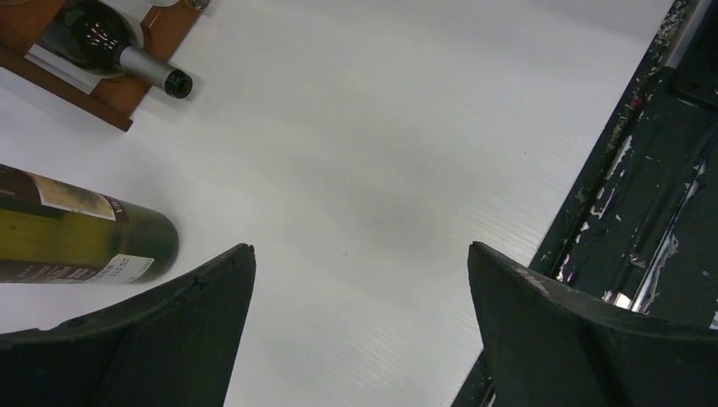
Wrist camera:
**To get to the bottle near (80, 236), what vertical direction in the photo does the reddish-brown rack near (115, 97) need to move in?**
Down

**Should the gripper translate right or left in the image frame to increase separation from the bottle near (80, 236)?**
Right

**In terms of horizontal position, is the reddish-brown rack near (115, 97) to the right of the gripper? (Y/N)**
N

